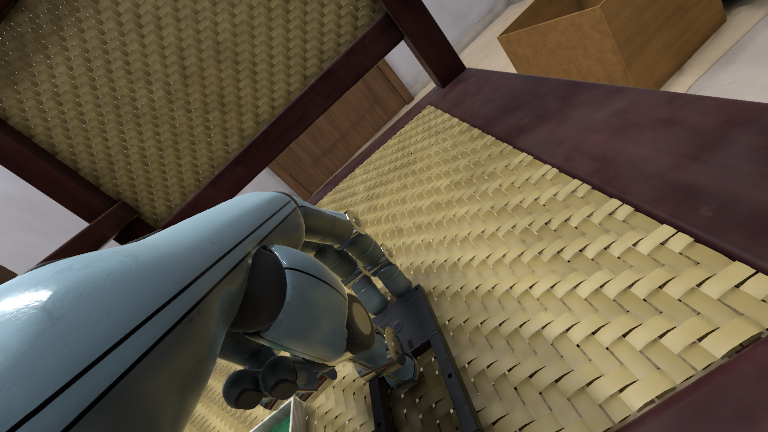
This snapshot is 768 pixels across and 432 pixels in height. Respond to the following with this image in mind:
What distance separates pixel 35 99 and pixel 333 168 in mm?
1883

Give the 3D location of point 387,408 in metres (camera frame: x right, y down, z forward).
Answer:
(0.002, 0.095, 0.180)

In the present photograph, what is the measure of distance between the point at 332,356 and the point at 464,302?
0.308 feet

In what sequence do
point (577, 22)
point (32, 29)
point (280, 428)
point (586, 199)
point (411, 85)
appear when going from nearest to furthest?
point (586, 199), point (280, 428), point (32, 29), point (577, 22), point (411, 85)

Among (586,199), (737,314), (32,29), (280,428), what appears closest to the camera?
(737,314)

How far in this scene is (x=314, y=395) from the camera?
0.159 metres

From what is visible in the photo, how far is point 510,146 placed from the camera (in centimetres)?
27.7

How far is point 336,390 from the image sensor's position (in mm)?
219

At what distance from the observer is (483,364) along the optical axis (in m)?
0.165

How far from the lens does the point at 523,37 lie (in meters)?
0.998

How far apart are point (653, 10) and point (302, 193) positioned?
1892 mm

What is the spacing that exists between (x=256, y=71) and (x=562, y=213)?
423 mm

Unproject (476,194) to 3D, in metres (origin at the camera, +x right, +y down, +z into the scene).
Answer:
(0.068, -0.016, 0.265)

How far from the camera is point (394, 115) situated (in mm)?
2315

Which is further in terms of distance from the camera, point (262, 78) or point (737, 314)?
point (262, 78)

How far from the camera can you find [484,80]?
40.8 cm

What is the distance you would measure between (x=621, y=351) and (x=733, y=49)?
104.5cm

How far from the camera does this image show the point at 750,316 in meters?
0.114

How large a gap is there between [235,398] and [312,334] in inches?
1.89

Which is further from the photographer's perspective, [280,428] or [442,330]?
[280,428]

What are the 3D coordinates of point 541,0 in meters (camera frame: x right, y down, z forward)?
(0.476, -0.651, 1.096)

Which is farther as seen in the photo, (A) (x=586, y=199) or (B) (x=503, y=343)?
(A) (x=586, y=199)

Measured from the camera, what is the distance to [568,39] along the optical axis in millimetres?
886
